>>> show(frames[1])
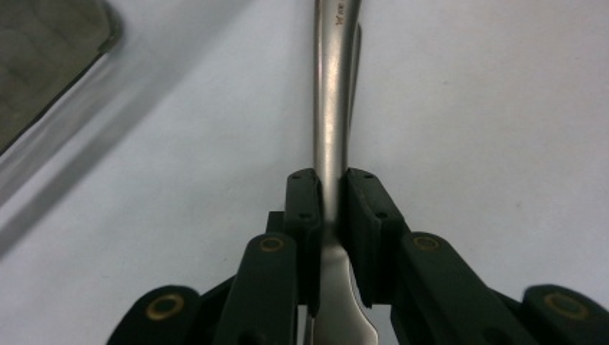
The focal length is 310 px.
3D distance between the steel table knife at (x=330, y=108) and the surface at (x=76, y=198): 96 mm
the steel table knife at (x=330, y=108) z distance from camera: 91 mm
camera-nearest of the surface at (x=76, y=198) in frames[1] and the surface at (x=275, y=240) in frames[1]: The surface at (x=275, y=240) in frames[1]
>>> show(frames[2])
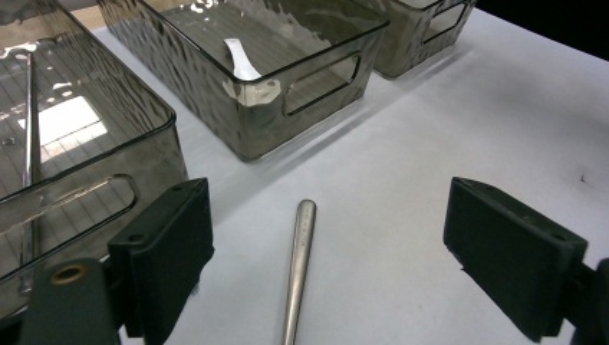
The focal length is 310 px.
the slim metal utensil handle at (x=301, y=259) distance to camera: 196 mm
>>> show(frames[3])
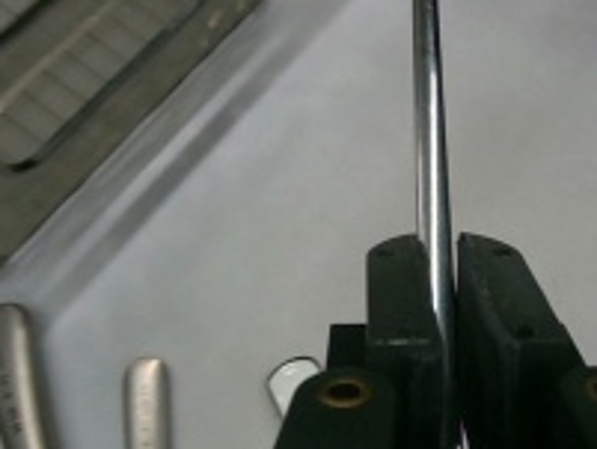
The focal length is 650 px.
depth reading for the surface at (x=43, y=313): 212 mm
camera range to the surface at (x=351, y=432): 63 mm
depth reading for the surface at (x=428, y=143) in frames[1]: 119 mm
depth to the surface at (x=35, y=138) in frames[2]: 233 mm
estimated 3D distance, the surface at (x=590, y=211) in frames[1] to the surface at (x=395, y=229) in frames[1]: 107 mm
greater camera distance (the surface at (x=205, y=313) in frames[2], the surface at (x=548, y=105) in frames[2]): The surface at (x=548, y=105) in frames[2]
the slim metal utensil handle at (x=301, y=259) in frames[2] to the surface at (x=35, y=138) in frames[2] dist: 220 mm
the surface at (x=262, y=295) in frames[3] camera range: 212 mm
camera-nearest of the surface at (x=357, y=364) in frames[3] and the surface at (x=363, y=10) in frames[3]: The surface at (x=357, y=364) in frames[3]
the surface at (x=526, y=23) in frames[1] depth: 121 mm
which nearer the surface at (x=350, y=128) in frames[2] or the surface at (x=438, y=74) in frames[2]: The surface at (x=350, y=128) in frames[2]
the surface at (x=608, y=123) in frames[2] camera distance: 331 mm
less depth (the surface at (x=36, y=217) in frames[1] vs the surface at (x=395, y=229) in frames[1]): The surface at (x=395, y=229) in frames[1]
